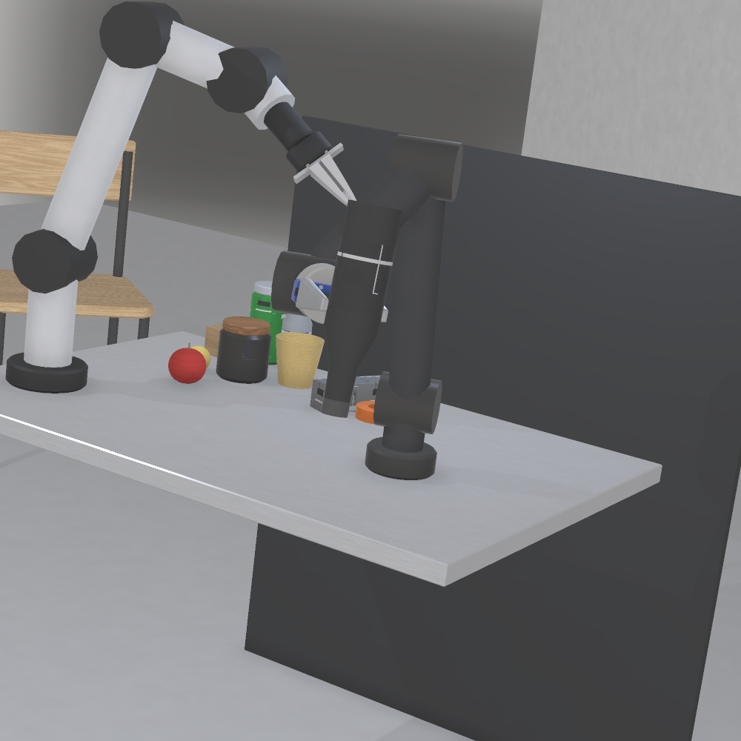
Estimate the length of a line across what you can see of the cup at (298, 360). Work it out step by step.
Real size ≈ 6.7 cm
Endpoints: (277, 359), (317, 362)
Apparent size = √((317 − 277)² + (362 − 359)²) = 40 px
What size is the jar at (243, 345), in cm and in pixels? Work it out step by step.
Real size ≈ 10.9 cm
Endpoints: (240, 382), (247, 317)
Apparent size = √((247 − 240)² + (382 − 317)²) = 65 px
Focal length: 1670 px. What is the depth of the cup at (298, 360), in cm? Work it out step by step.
Distance = focal length × real size ÷ apparent size = 1670 × 6.7 ÷ 40 = 279.7 cm
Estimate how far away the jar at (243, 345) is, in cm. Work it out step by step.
Distance = focal length × real size ÷ apparent size = 1670 × 10.9 ÷ 65 = 280.0 cm
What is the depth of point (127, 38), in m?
2.405
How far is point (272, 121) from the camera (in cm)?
245.7
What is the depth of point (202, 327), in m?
6.341
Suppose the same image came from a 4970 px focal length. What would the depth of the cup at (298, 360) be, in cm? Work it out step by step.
Distance = focal length × real size ÷ apparent size = 4970 × 6.7 ÷ 40 = 832.5 cm
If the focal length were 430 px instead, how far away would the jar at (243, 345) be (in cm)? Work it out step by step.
Distance = focal length × real size ÷ apparent size = 430 × 10.9 ÷ 65 = 72.1 cm
